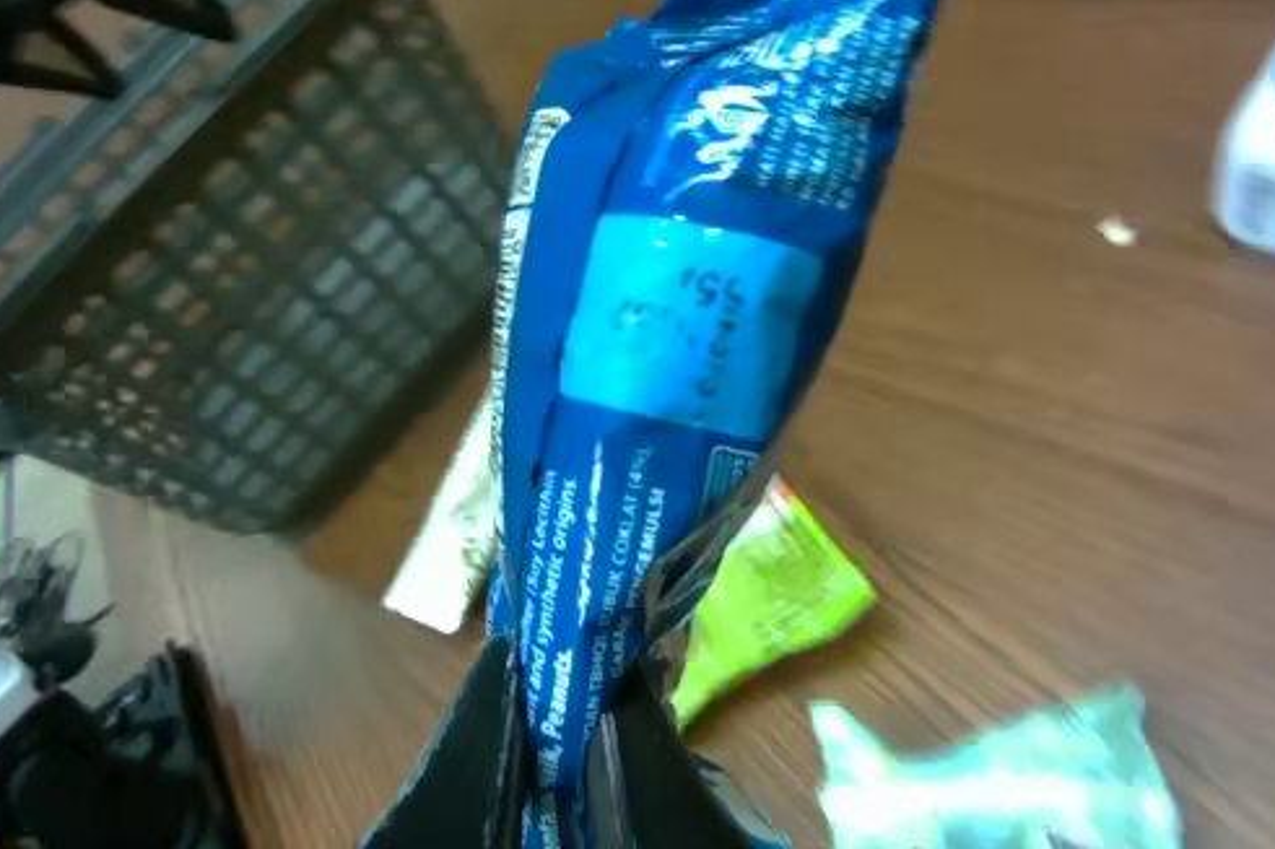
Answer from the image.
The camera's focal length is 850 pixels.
the grey basket at (x=190, y=302) width across (inches):
14
range to the blue packet at (x=710, y=136) (inches):
3
measured depth of the grey basket at (x=190, y=302) (inches):
20
